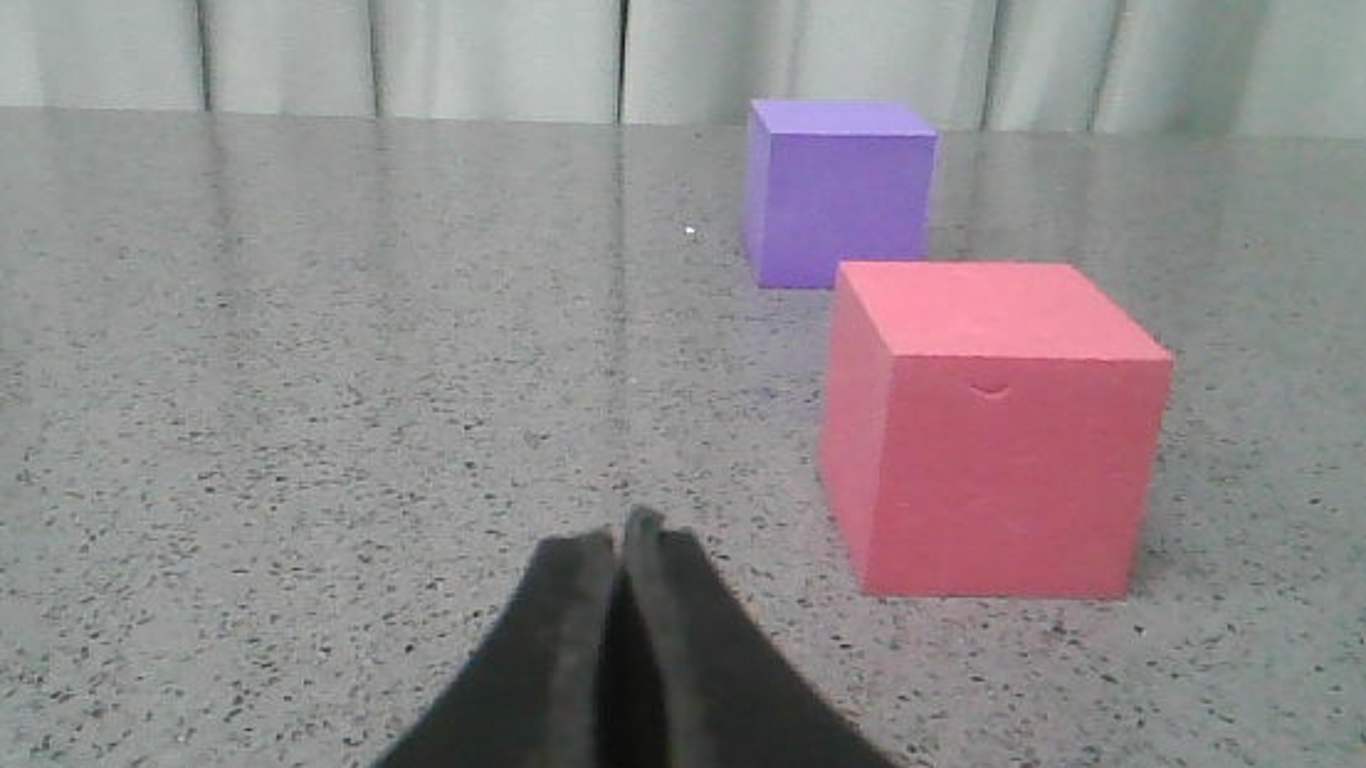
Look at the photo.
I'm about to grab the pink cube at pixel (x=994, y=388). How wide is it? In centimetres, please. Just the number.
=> 8.0
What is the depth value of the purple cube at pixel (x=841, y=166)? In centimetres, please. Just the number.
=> 44.5
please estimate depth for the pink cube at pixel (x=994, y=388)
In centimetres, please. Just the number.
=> 25.8
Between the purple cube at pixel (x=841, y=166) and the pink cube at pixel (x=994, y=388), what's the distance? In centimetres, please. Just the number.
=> 20.1
